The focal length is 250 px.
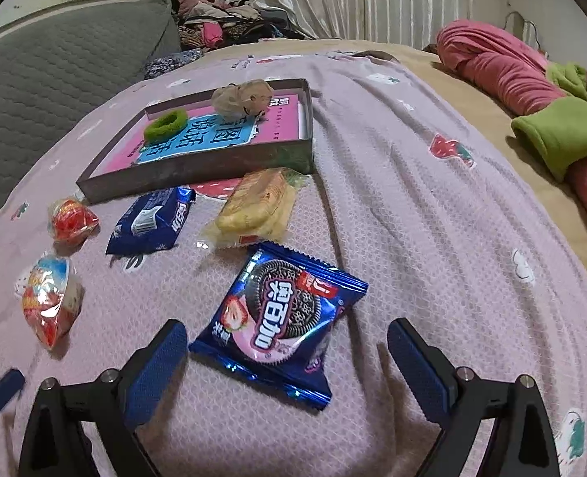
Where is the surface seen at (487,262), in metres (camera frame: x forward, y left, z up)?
(0.136, -0.134, -0.015)

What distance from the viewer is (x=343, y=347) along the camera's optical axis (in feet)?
0.385

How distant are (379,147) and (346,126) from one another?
0.191 feet

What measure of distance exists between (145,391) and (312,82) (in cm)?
47.5

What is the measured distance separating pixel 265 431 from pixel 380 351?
0.068 m

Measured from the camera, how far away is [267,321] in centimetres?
10.8

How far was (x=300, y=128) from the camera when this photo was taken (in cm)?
28.5

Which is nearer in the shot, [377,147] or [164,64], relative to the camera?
[377,147]

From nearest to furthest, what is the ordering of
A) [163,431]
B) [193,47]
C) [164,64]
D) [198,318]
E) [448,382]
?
[448,382], [163,431], [198,318], [164,64], [193,47]

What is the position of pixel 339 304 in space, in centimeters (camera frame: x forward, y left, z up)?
(11.5, -2.2, -3.1)

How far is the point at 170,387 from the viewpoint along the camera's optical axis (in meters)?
0.103

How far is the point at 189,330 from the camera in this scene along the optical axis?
12.6 centimetres

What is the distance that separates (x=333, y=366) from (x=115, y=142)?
16.60 inches

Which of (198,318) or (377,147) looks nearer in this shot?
(198,318)

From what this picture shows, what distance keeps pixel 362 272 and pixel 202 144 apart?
0.252 meters

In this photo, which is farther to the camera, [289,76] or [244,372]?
[289,76]

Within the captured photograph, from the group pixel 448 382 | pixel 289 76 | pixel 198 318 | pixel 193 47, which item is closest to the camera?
pixel 448 382

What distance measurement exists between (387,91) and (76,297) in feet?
1.642

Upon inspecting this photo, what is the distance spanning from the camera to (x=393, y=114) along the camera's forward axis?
30.3 cm

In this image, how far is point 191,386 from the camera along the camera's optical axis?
0.104 metres

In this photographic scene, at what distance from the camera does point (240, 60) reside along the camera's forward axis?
0.644 metres

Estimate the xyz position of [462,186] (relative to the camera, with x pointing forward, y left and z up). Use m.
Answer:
(0.191, -0.155, 0.049)

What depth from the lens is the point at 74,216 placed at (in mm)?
178
